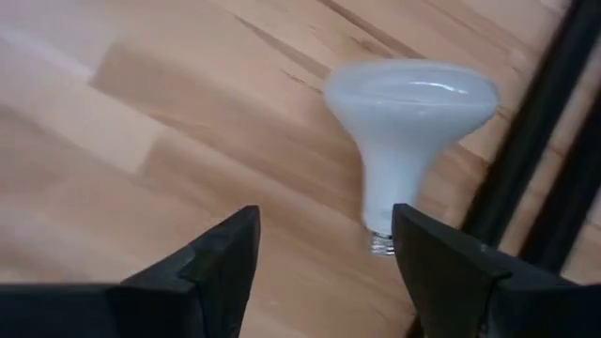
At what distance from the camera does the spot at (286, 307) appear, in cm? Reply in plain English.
Looking through the camera, the spot at (286, 307) is about 21.1 cm away.
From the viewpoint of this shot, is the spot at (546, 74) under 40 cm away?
Yes
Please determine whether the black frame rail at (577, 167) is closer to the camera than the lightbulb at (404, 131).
No
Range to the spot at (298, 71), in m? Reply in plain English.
In camera coordinates, the spot at (298, 71) has a depth of 0.211 m.
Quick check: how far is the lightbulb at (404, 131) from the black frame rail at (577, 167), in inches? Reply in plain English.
The black frame rail at (577, 167) lies at a distance from the lightbulb at (404, 131) of about 5.7 in.
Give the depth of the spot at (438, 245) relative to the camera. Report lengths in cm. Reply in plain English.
From the lens, the spot at (438, 245) is about 7.8 cm away.
